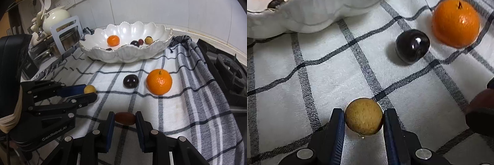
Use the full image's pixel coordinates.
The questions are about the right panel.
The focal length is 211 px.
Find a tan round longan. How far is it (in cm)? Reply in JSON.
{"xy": [363, 116], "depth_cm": 11.2}
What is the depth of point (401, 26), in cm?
19.8
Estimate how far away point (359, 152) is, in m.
0.129
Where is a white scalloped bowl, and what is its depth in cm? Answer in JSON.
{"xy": [315, 13], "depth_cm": 14.5}
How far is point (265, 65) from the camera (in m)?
0.181
